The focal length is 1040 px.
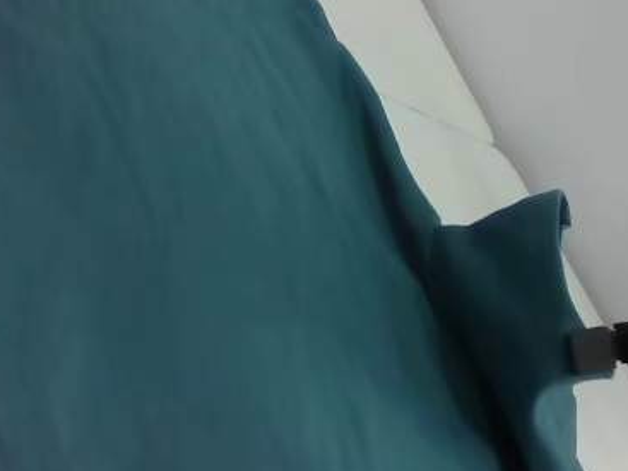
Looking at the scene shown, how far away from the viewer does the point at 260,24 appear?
56.8cm

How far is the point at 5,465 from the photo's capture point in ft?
0.864

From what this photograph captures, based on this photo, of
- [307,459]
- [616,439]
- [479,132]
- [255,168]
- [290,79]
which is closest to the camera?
[307,459]

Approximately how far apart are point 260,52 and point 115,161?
18.7 centimetres

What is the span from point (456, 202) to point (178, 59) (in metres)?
0.281

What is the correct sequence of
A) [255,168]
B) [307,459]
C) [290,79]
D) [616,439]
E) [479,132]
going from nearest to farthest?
[307,459], [255,168], [290,79], [616,439], [479,132]

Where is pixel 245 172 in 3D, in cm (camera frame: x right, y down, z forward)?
(-3.0, -2.8, 45.9)

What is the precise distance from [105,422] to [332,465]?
0.113 meters

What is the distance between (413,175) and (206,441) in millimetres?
350

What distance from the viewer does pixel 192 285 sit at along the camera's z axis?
1.233ft

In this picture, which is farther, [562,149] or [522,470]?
[562,149]

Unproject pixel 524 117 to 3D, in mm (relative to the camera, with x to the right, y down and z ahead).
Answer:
(179, -100, 885)

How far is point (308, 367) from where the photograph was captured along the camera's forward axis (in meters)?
0.410

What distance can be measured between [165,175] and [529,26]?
22.07 inches

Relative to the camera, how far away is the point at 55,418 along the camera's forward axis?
0.936ft

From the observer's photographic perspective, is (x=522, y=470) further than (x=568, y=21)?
No

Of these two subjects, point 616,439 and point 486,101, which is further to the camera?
point 486,101

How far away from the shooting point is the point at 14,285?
0.302m

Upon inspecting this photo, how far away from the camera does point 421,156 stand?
27.10 inches

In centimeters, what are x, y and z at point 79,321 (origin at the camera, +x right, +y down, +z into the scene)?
(-7.1, 2.6, 31.5)

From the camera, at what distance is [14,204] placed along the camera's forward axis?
322 millimetres

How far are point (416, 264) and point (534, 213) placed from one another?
0.071 m

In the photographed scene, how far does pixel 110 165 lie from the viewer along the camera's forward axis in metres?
0.376
